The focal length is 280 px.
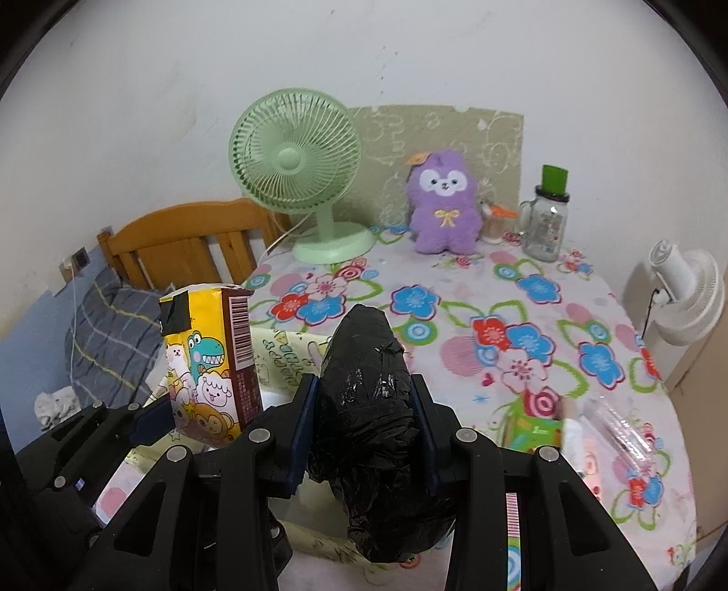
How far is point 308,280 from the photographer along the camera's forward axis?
1.573 feet

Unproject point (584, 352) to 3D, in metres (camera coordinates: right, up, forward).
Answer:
(0.295, -0.054, 0.281)

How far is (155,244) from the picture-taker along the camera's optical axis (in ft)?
2.484

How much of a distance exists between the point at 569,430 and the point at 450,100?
1.947ft

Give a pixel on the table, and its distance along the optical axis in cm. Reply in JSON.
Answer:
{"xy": [478, 318], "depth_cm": 35.9}

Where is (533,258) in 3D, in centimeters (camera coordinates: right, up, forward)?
(33.9, 10.4, 47.1)

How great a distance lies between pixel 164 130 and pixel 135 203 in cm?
31.7

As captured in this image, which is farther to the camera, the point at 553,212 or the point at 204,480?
the point at 553,212

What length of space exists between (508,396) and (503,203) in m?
0.473

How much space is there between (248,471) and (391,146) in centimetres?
61.4

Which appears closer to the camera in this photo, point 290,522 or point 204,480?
point 204,480

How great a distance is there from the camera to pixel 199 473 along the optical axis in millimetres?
63

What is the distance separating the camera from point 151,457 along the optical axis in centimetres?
15.5

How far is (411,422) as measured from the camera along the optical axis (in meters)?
0.093

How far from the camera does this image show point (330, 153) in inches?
14.50

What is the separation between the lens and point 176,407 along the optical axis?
0.379ft

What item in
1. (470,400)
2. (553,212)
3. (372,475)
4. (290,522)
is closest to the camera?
(372,475)

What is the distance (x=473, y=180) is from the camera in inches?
18.92
